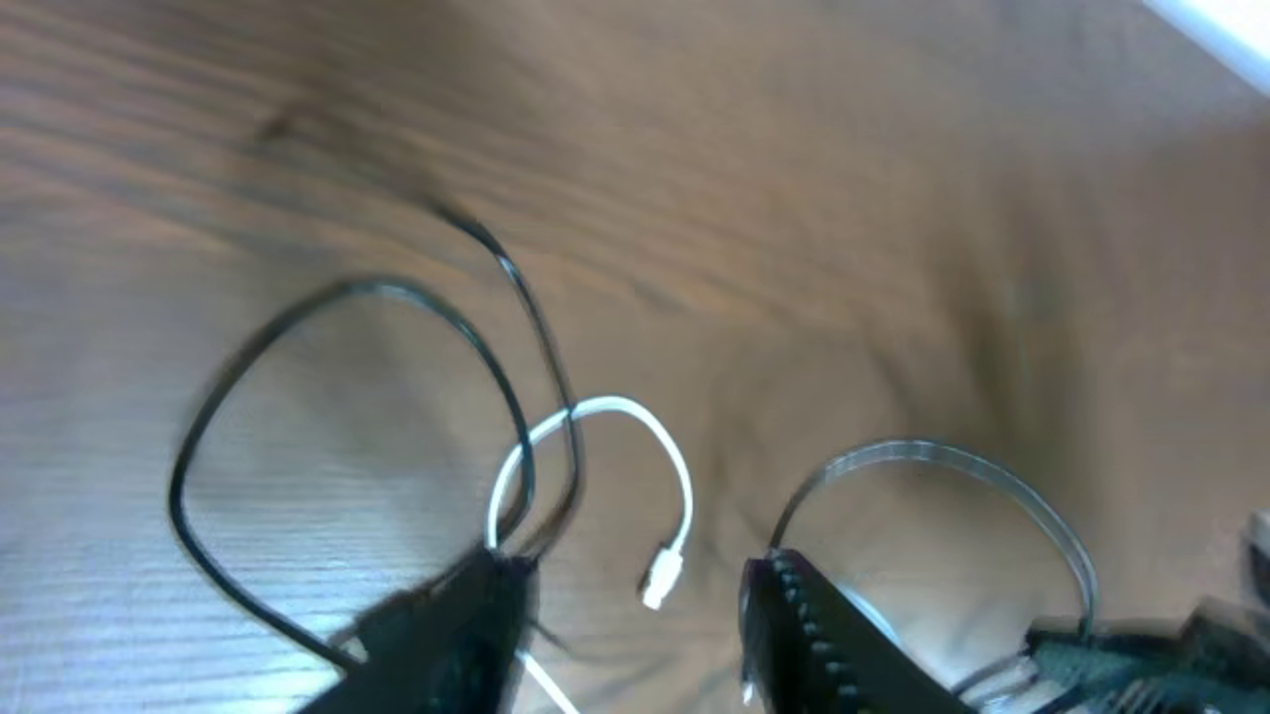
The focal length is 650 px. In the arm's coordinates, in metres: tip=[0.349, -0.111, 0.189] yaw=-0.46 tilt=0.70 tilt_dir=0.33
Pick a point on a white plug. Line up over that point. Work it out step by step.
White plug: pixel (667, 564)
Spot straight below the gripper: (391, 445)
Offset right in the image ≈ 0.137 m
Offset up in the image ≈ -0.066 m
Image right, in the arm's axes = (cos(yaw), sin(yaw)) = (cos(-0.46), sin(-0.46)) = (0.896, -0.444)
Image up, in the arm's axes = (-sin(yaw), cos(yaw)) = (0.444, 0.896)
Move = offset right · image right + offset up · image up = 0.137 · (0.896, -0.444) + (-0.066) · (0.444, 0.896) = (0.093, -0.120) m
Target = tip + move = (0.349, -0.111) + (0.093, -0.120) = (0.442, -0.231) m
Distance to move = √(0.093² + (-0.120)²) = 0.152 m
Lined up already (within 0.02 m)? 0.152 ≥ 0.02, so no
